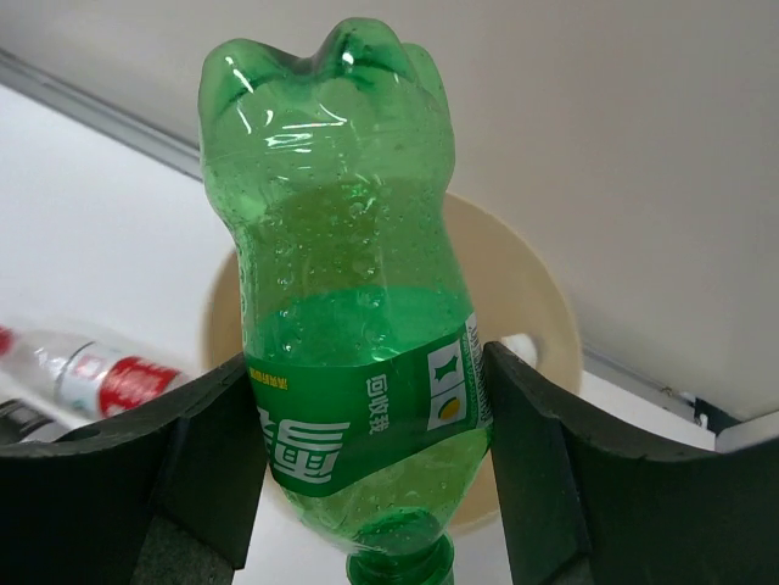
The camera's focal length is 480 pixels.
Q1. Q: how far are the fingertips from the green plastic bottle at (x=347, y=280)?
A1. 1.9 inches

